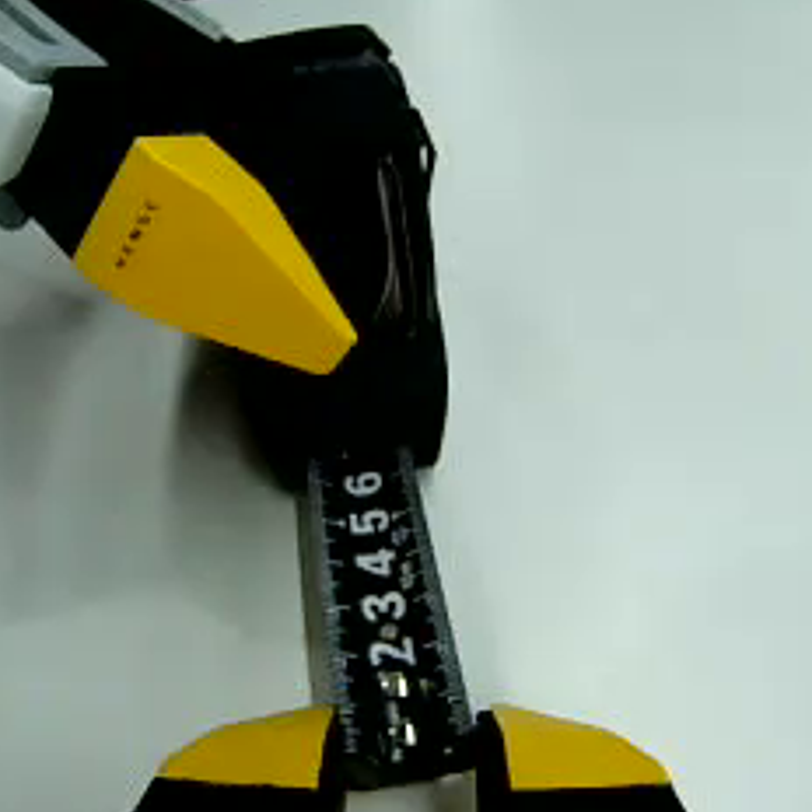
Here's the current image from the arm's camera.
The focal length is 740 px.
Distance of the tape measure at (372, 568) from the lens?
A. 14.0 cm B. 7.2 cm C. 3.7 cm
A
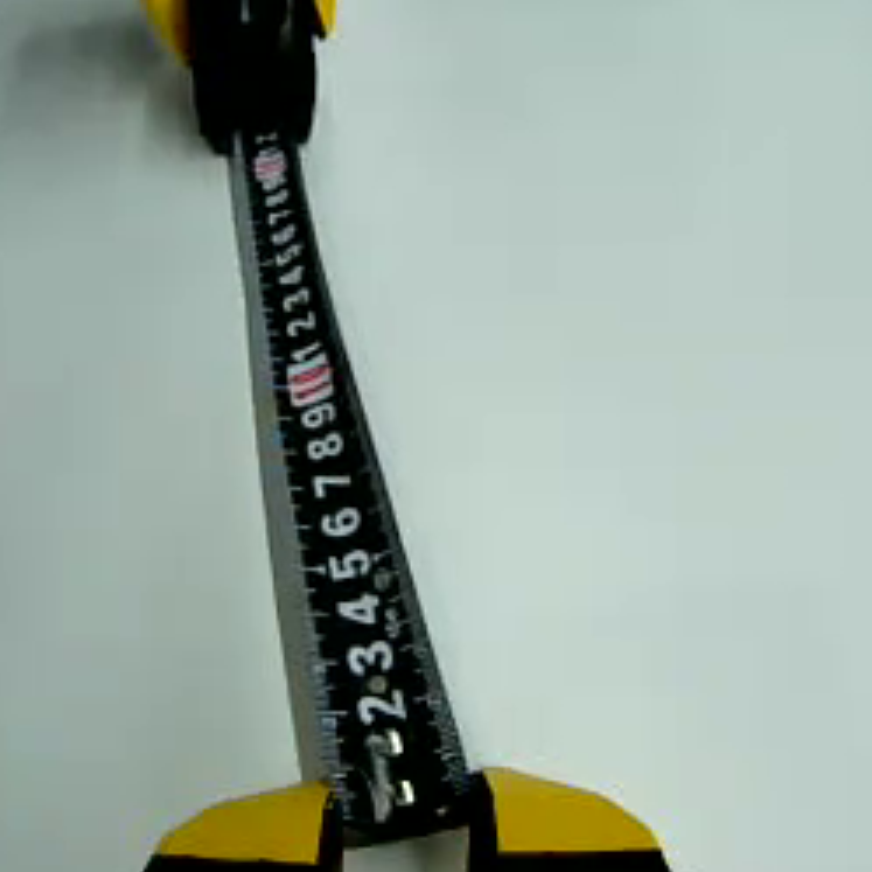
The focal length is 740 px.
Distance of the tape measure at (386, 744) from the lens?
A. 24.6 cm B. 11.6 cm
B
